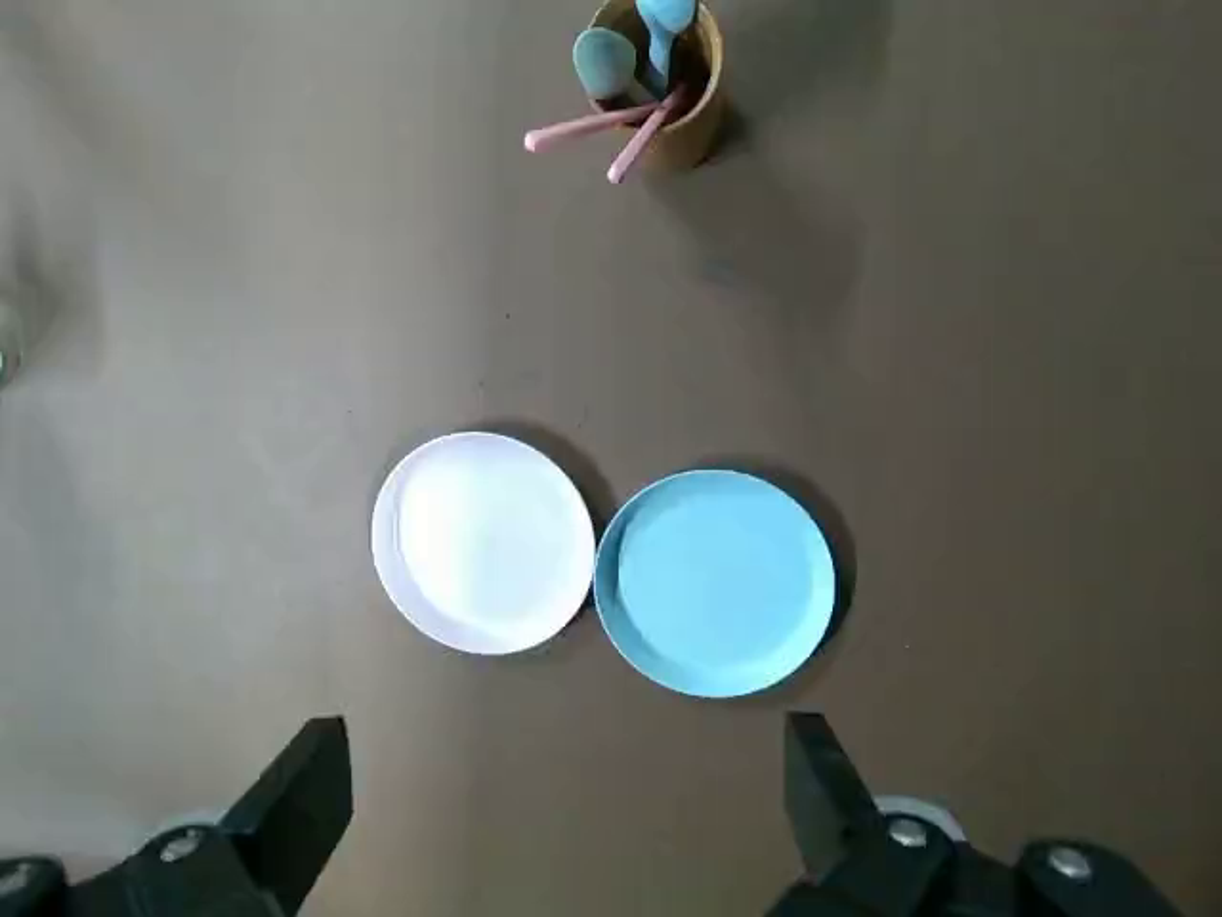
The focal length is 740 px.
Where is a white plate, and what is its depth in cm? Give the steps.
Position in the image: (482, 539)
Opposite edges: (482, 432), (482, 652)
Size in the image = 652 - 432 = 220 px
True size ≈ 18.4 cm
Depth = focal length · true size / size in the image = 740 · 18.4 / 220 = 61.9 cm
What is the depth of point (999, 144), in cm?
49.4
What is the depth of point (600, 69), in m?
0.388
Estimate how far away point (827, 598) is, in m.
0.558
